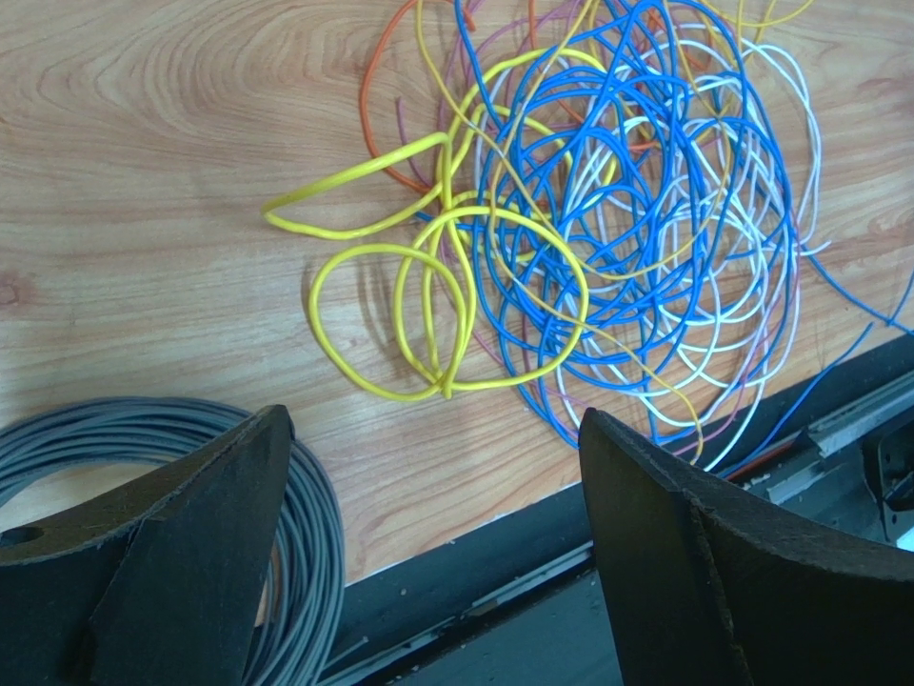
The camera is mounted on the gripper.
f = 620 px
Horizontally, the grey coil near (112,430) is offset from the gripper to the left.
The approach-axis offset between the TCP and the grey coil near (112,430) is 0.7 cm.
